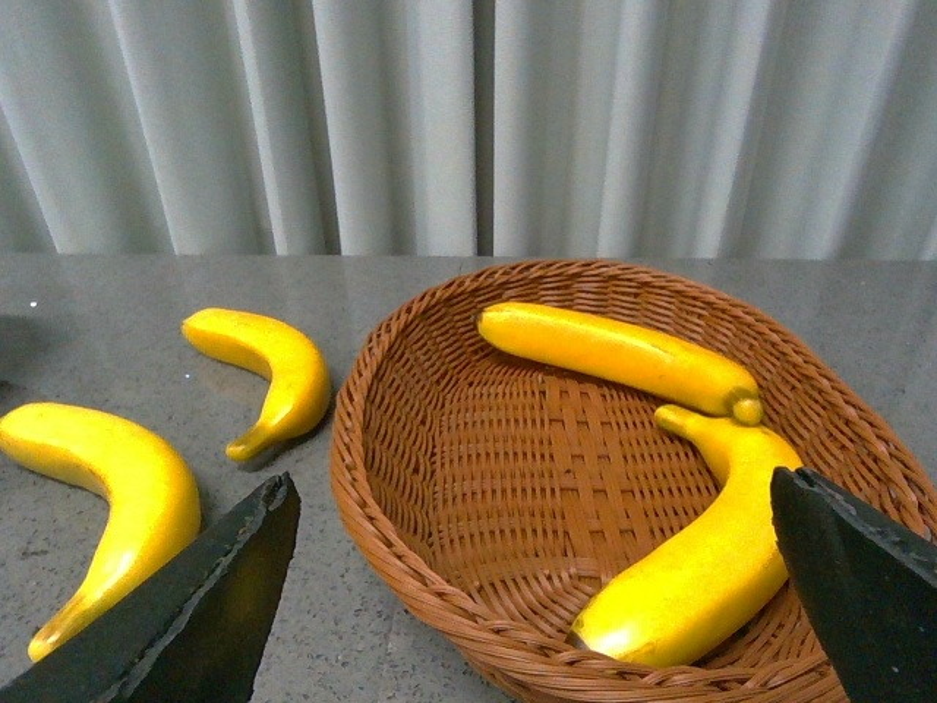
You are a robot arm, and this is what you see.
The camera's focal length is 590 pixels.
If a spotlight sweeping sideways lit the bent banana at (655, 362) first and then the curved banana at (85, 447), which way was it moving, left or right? Left
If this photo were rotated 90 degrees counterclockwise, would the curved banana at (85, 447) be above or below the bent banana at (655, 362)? Below
